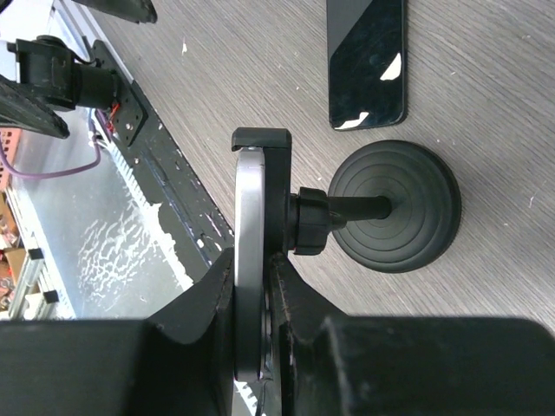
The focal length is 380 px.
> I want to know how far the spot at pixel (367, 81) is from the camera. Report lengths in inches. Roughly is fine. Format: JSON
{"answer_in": 13}
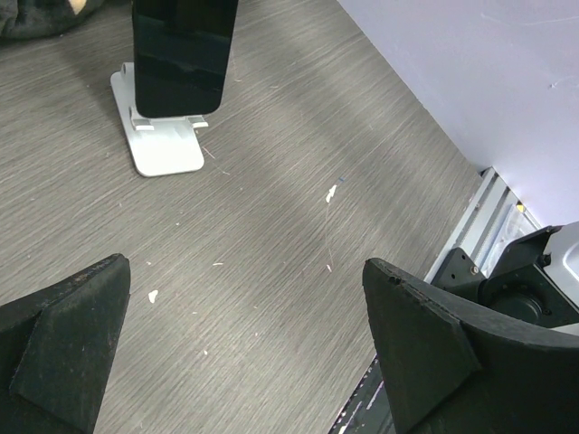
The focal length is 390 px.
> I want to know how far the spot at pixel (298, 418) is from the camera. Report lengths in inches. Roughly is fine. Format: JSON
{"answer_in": 13}
